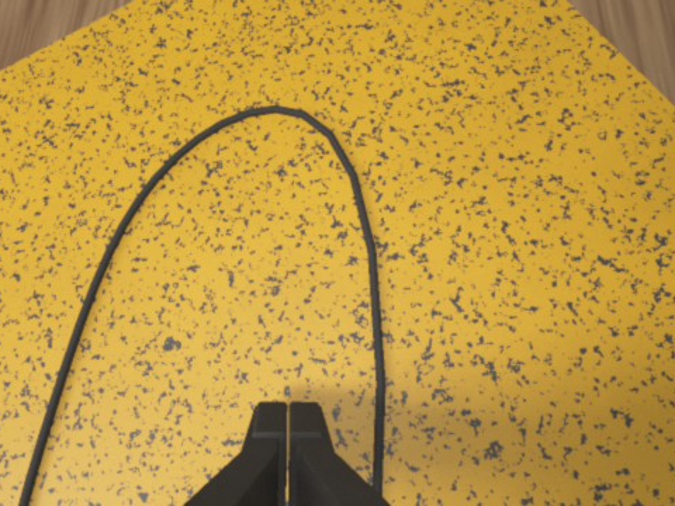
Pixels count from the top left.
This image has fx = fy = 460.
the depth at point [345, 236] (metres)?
I'd say 0.179 meters.

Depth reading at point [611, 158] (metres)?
0.187 meters from the camera.

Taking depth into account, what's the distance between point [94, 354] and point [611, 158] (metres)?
It's about 0.209 meters.

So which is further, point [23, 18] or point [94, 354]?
It's point [23, 18].

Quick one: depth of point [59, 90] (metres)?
It's about 0.200 meters away.

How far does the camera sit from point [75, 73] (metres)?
About 0.203 meters from the camera.

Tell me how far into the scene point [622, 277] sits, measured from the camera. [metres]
Depth: 0.173 meters.

